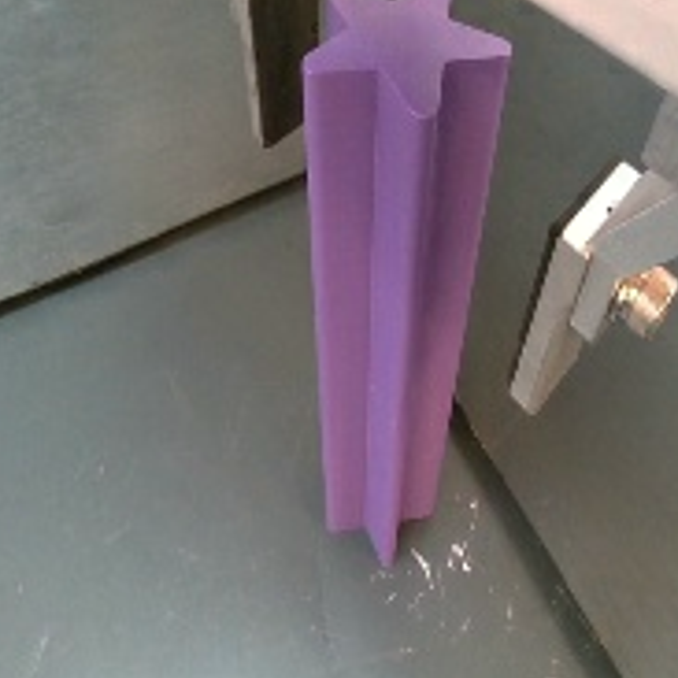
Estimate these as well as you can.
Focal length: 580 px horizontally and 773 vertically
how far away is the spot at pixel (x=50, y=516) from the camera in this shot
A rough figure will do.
It's 23 centimetres away.
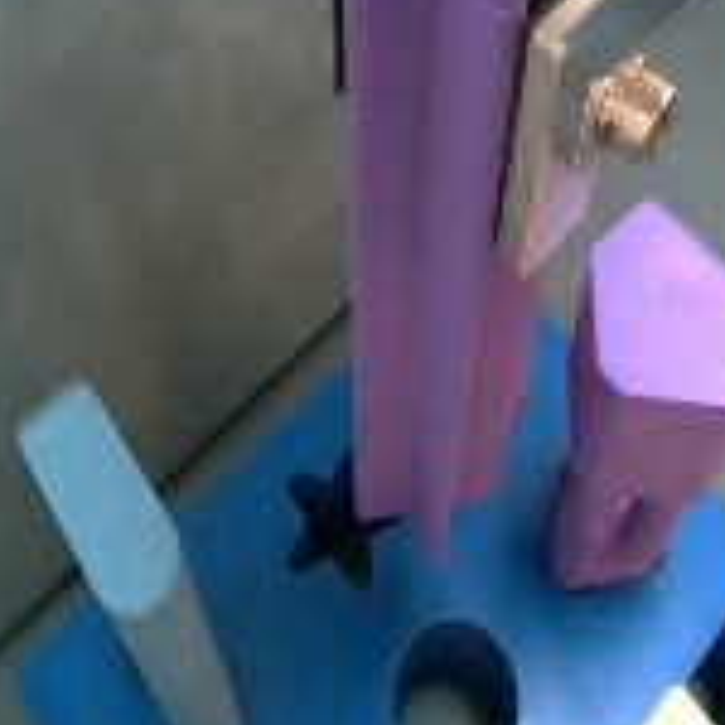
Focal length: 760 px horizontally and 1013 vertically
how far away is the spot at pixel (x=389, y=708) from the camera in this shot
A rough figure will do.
It's 26 centimetres away.
